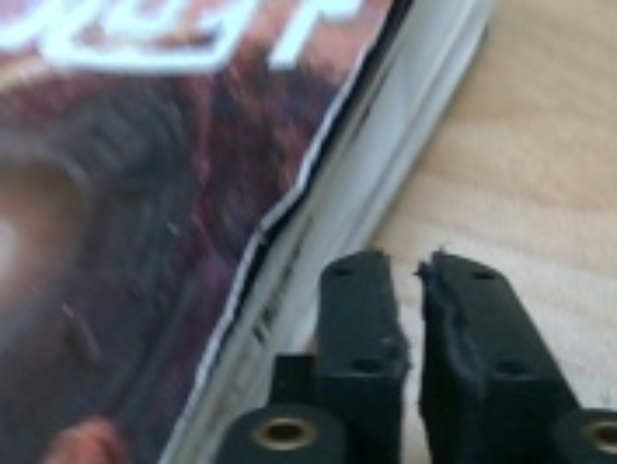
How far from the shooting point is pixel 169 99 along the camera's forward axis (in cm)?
14.7

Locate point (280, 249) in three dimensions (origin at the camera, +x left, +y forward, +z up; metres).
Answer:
(0.004, 0.122, -0.003)

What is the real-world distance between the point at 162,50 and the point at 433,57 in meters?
0.054

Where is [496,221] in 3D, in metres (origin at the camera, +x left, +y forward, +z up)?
(-0.035, 0.140, 0.002)

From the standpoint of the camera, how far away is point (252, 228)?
0.124 metres

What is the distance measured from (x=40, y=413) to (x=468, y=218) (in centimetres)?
8.1

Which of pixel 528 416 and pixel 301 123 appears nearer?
pixel 528 416

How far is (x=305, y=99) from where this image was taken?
0.440 feet

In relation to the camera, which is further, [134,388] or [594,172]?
[594,172]

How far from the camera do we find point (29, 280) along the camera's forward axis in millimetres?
131

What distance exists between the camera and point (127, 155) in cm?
14.2

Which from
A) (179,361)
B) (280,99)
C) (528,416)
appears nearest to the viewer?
(528,416)

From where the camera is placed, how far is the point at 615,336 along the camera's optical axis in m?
0.125

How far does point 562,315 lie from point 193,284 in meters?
0.063

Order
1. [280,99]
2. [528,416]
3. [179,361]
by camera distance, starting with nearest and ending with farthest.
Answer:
[528,416], [179,361], [280,99]

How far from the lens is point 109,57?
159 mm

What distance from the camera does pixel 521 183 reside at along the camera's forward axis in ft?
0.474

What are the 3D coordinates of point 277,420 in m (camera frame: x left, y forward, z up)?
(0.003, 0.070, -0.018)

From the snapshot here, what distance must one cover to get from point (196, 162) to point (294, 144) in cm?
1.8

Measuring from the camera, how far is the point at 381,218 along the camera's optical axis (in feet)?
0.470

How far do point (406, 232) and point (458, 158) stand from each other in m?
0.020

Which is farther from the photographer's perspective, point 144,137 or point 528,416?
point 144,137

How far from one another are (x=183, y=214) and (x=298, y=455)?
0.072m
